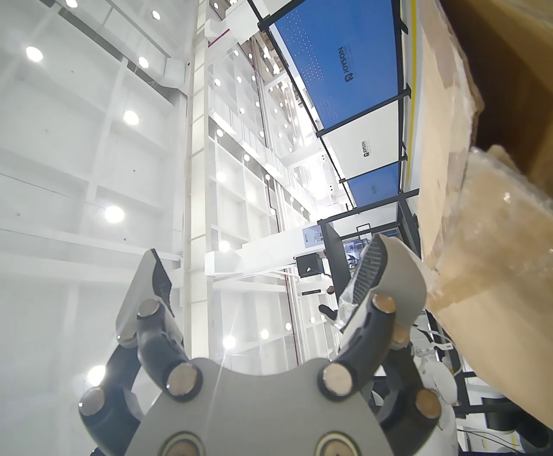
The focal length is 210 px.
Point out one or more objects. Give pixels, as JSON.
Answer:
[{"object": "box", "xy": [476, 224]}]

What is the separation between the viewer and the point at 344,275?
0.970m

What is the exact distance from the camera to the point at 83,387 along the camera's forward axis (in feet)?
8.082

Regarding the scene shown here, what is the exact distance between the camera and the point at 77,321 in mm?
2641

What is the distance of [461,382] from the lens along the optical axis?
24.00 inches

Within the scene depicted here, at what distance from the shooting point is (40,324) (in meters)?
2.339

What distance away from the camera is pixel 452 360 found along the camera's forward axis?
0.629m

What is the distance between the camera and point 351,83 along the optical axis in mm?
2014
